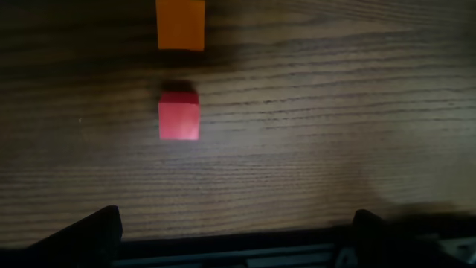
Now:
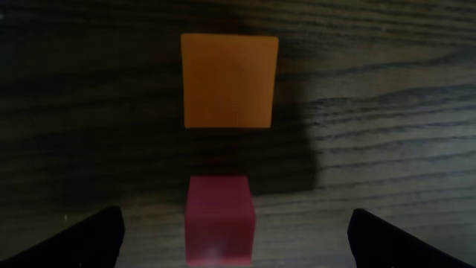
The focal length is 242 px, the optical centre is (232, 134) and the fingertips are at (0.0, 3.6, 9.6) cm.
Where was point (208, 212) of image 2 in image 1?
[172, 101]
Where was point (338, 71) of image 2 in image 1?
[249, 26]
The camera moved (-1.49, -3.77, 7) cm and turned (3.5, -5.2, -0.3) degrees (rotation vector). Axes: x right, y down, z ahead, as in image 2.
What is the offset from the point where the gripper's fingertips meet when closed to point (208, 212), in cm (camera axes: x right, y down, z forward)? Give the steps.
Same point in image 1: (172, 101)
Lens distortion: small
Corrected for the turn = (172, 101) rotated by (-3.5, 5.2, 0.3) degrees = (195, 116)
Parallax in y = 116 - 212 = -96 px
Pixels from centre = 116 - 134 = -18 px
Depth = (focal length * move down - pixels from centre * move ahead) / parallax = (242 * (-3.77) - (-18) * 7) / (-96) = (-912.34 - (-126)) / (-96) = -786.34 / (-96) = 8.2 cm
Right of the camera = (x - centre x) * depth / focal length = (208 - 232) * 8.2 / 242 = -0.8 cm
Down from the camera = (y - centre y) * depth / focal length = (212 - 134) * 8.2 / 242 = 2.6 cm
From the fingertips = (right, down, depth) - fingertips = (-0.8, 2.6, 8.2) - (0.0, 3.6, 9.6) = (-0.8, -1.0, -1.4) cm
Is that point where the fingertips would close? maybe
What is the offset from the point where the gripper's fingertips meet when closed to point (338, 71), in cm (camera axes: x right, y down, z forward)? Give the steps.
Same point in image 1: (249, 26)
Lens distortion: small
Corrected for the turn = (249, 26) rotated by (-3.5, 5.2, 0.3) degrees = (271, 42)
Parallax in x = 271 - 338 = -67 px
Pixels from centre = 271 - 232 = 39 px
Depth = (focal length * move right - pixels from centre * move ahead) / parallax = (242 * (-1.49) - 39 * 7) / (-67) = (-360.58 - 273) / (-67) = -633.58 / (-67) = 9.5 cm
Right of the camera = (x - centre x) * depth / focal length = (338 - 232) * 9.5 / 242 = 4.2 cm
Down from the camera = (y - centre y) * depth / focal length = (71 - 134) * 9.5 / 242 = -2.5 cm
From the fingertips = (right, down, depth) - fingertips = (4.2, -2.5, 9.5) - (0.0, 3.6, 9.6) = (4.2, -6.1, -0.1) cm
Is that point where the fingertips would close? no
